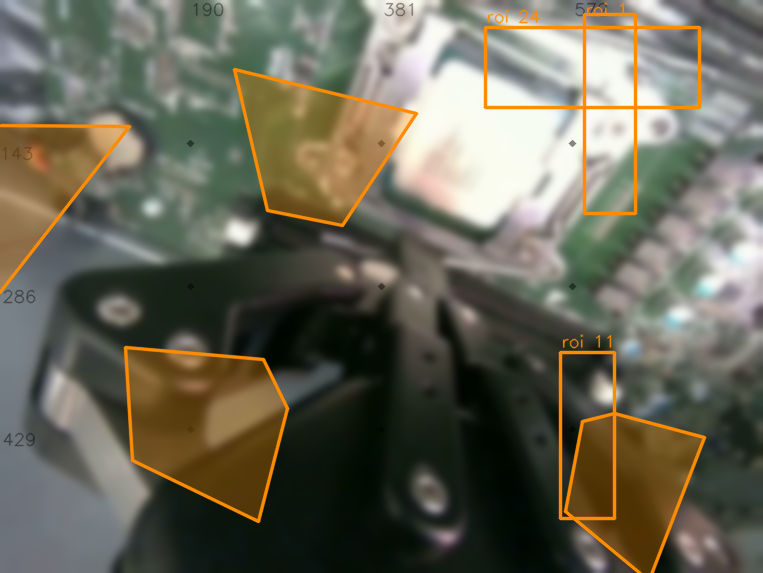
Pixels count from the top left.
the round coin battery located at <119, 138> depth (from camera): 17 cm
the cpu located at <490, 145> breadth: 4 cm
